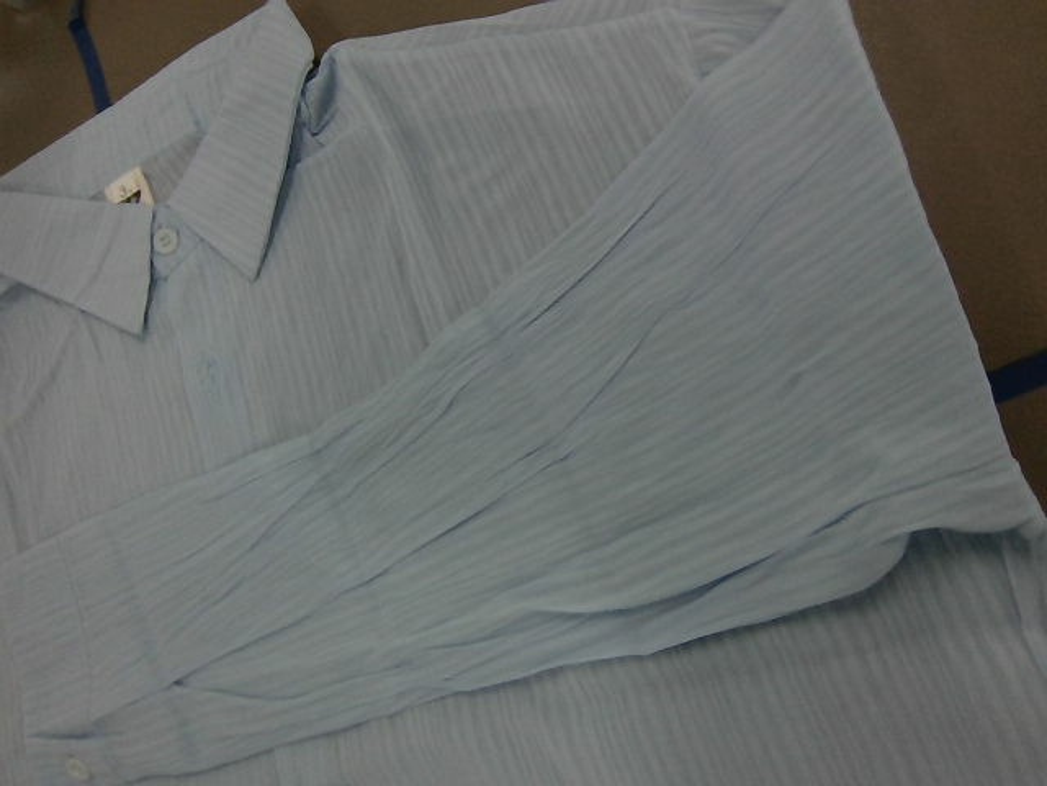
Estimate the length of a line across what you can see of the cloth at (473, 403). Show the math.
Physical size ≈ 26.5 cm
Opposite edges: (377, 39), (543, 669)
Apparent size = √((543 − 377)² + (669 − 39)²) = 652 px
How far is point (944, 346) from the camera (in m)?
0.22
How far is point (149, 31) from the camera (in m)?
0.38
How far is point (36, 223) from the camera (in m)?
0.38
